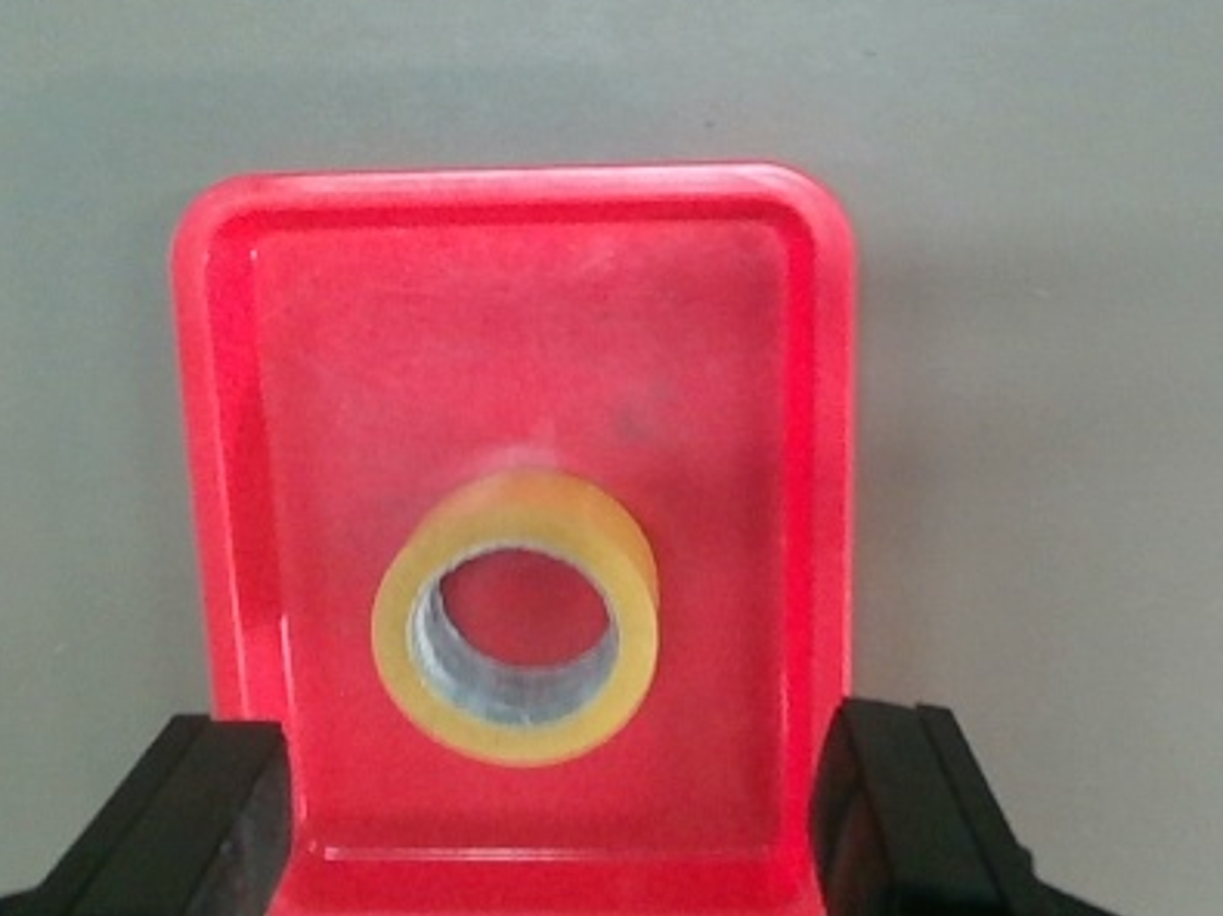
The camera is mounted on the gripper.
Planning a pinch grasp on the tape near column 487, row 707: how wide is it, in inches? Roughly is fine. Format: JSON -> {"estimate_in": 4}
How far into the scene is the red tray, counting from the camera, in inches? Roughly is fine. Format: JSON -> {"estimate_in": 20}
